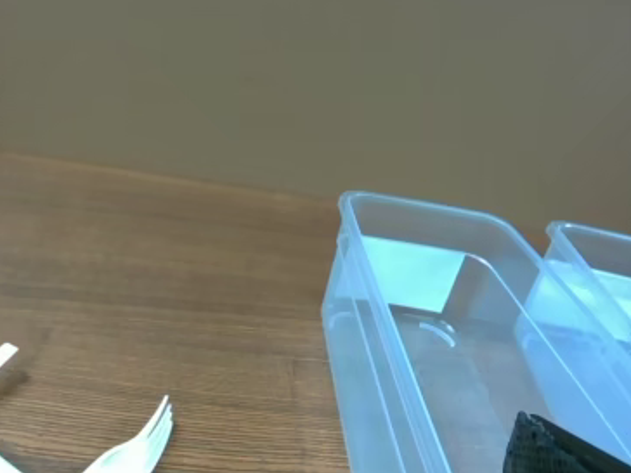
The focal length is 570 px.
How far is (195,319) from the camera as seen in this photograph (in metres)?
0.403

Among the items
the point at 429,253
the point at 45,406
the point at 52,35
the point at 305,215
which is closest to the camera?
the point at 45,406

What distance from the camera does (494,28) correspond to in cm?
57.8

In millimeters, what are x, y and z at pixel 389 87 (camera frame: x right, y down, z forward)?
(73, -153, 592)

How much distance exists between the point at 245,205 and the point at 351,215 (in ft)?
0.748

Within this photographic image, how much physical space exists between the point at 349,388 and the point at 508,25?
0.411 meters

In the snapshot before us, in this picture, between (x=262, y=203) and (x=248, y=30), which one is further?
(x=262, y=203)

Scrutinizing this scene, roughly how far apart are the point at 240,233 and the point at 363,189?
178mm

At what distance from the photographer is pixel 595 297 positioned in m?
0.392

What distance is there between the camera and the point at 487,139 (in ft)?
2.112

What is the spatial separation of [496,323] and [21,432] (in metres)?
0.358

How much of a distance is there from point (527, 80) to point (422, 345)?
0.326m

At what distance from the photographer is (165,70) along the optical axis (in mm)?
545

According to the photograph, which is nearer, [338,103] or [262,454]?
[262,454]

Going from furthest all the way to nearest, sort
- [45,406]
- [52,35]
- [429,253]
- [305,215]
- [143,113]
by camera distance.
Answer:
1. [305,215]
2. [143,113]
3. [52,35]
4. [429,253]
5. [45,406]

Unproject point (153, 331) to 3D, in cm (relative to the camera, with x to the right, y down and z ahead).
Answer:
(-11.3, 6.6, 38.0)

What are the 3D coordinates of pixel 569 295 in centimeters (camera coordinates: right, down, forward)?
(15.6, 3.7, 37.1)

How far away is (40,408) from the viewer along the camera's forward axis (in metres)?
0.298

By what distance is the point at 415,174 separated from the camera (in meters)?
0.652

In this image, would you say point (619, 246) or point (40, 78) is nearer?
point (619, 246)

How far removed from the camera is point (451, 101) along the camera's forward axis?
61.2cm

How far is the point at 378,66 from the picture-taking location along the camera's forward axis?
22.81 inches

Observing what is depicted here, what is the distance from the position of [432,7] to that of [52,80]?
1.237 feet
